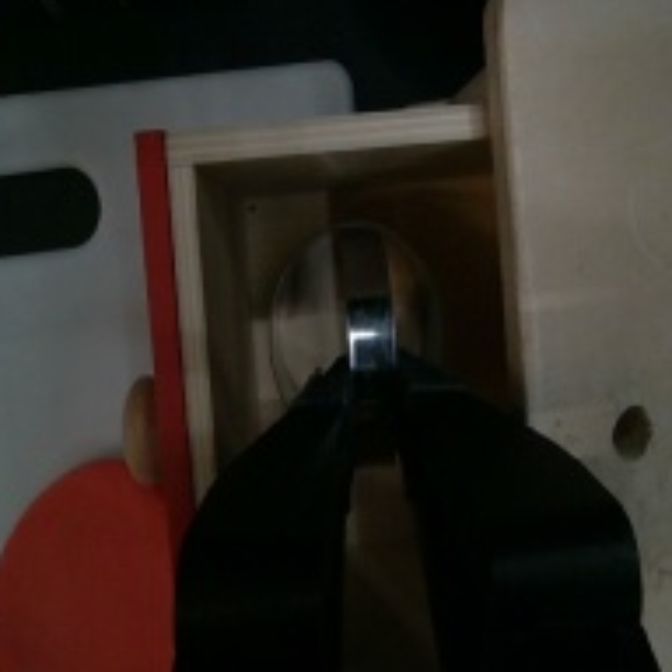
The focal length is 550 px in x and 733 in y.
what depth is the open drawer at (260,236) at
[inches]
I'd say 7.7 inches.
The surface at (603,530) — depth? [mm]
I'd say 72 millimetres.
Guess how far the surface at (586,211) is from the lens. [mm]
108 millimetres from the camera.
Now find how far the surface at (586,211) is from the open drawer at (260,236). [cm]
11.7 centimetres or so.
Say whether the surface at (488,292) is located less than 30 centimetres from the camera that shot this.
yes
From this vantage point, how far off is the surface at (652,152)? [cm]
About 10.8 centimetres from the camera.
